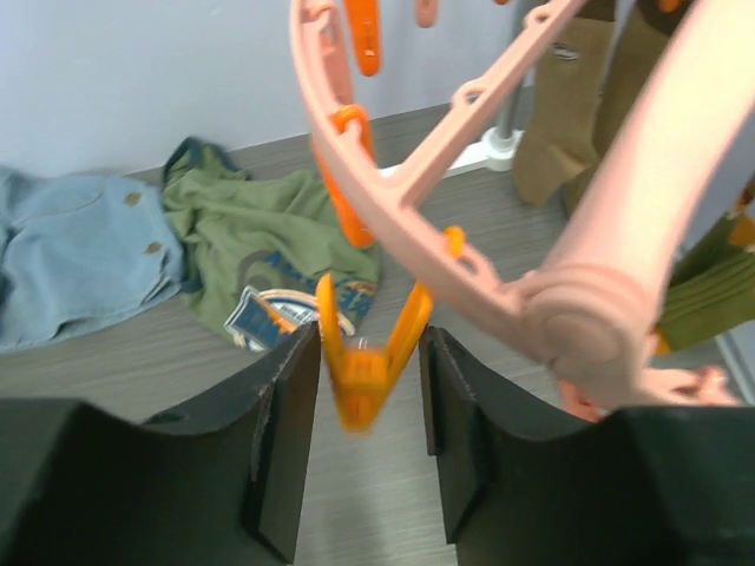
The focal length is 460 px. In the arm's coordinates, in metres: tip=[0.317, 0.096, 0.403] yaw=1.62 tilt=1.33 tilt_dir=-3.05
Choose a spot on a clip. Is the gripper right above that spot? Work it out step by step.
Clip: pixel (358, 384)
Going straight down, the gripper lands at: (430, 457)
Offset right in the image ≈ -0.004 m
Offset up in the image ≈ -0.015 m (measured parallel to the ground, though from here the point appears above the landing spot)
Image right, in the arm's axes = (cos(yaw), sin(yaw)) = (cos(1.62), sin(1.62)) = (-0.049, 0.999)
Image up, in the arm's axes = (-sin(yaw), cos(yaw)) = (-0.999, -0.049)
Move = offset right * image right + offset up * image up = -0.004 * (-0.049, 0.999) + (-0.015) * (-0.999, -0.049) = (0.015, -0.003) m
Goal = tip + move = (0.317, 0.096) + (0.015, -0.003) = (0.332, 0.093) m
Distance to move = sqrt(0.015^2 + (-0.003)^2) = 0.015 m
Lined up (within 0.02 m)? 0.015 < 0.02, so yes
